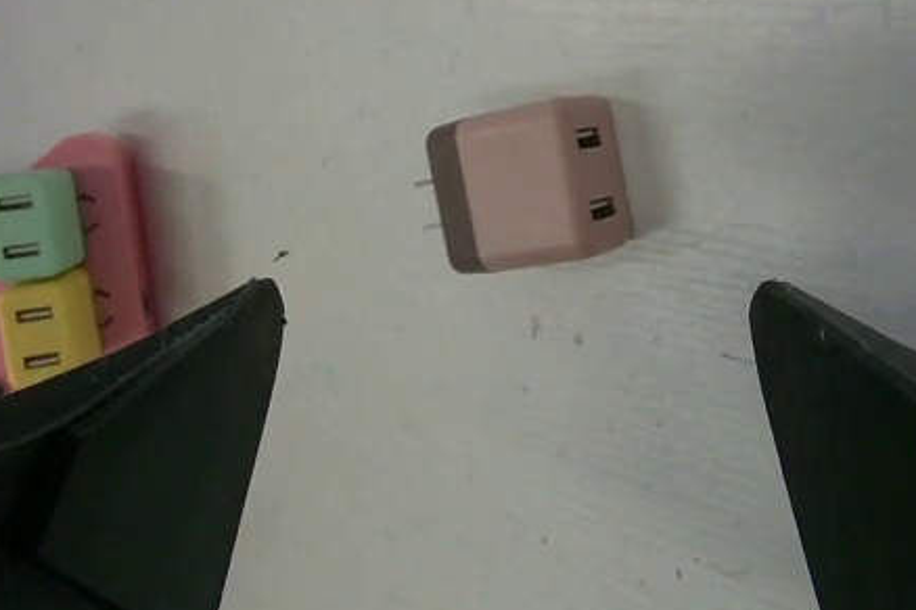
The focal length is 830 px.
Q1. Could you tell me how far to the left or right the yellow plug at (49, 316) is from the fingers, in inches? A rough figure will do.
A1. Best guess: 7 in to the left.

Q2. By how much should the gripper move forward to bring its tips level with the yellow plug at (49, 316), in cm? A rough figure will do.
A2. 9 cm in the pointing direction.

